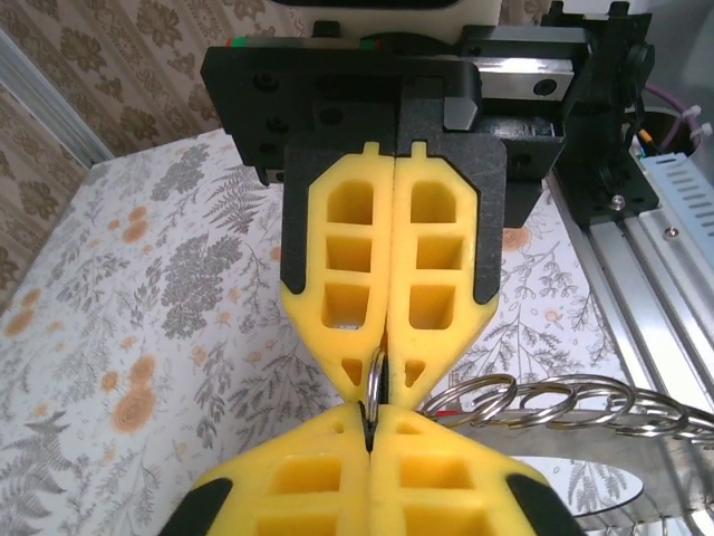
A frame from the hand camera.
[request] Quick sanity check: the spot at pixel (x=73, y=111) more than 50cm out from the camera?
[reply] Yes
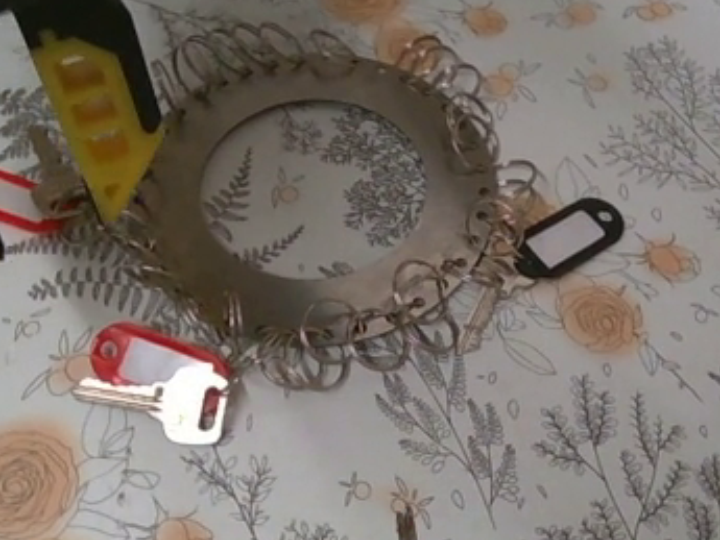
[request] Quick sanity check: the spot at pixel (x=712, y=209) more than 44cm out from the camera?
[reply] No
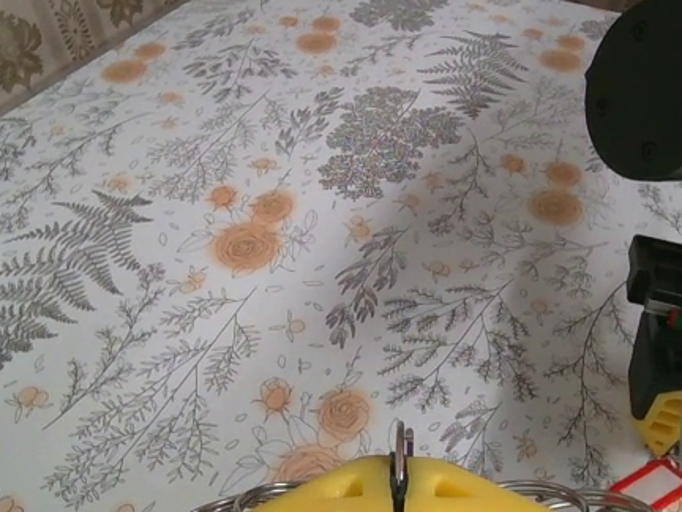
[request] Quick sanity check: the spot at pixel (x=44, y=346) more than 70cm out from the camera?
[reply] No
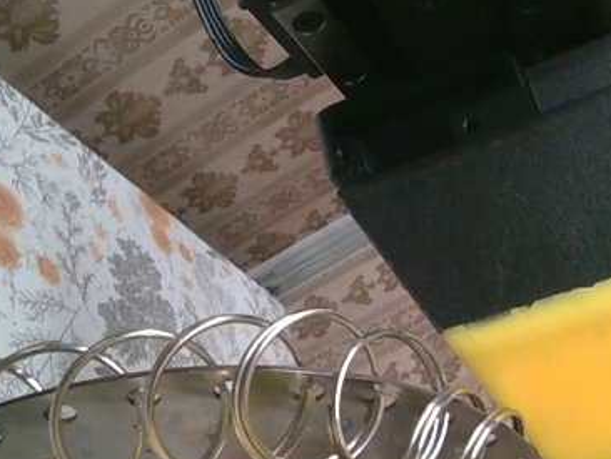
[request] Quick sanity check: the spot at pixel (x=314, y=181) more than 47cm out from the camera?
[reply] Yes
